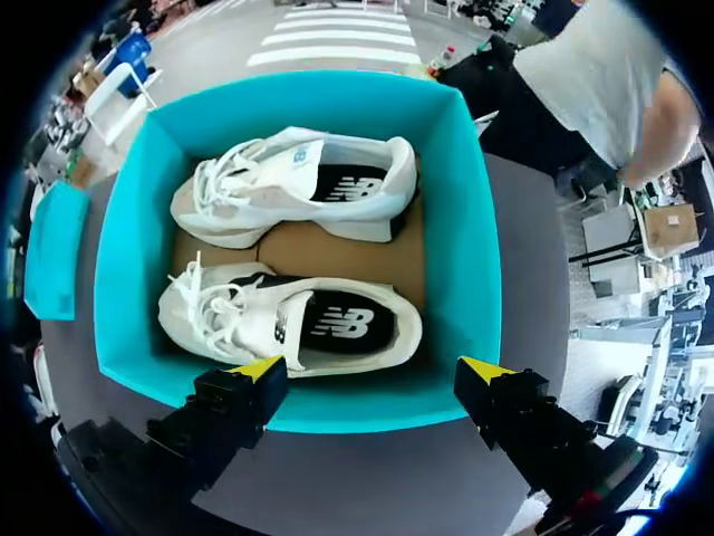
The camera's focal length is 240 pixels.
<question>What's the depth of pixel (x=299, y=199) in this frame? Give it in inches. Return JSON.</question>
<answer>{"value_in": 6.6}</answer>
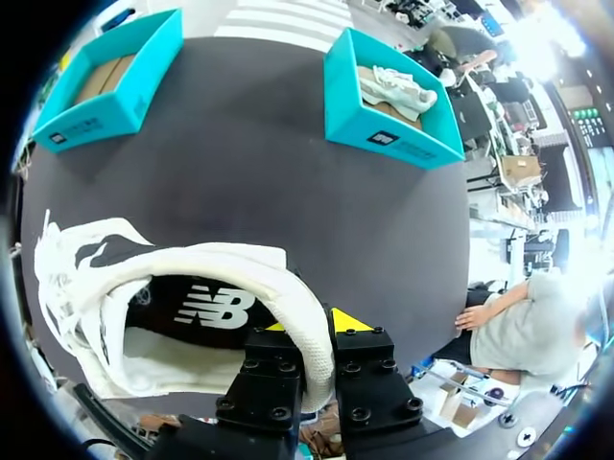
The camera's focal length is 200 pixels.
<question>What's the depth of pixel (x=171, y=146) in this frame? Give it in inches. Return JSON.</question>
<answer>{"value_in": 10.8}</answer>
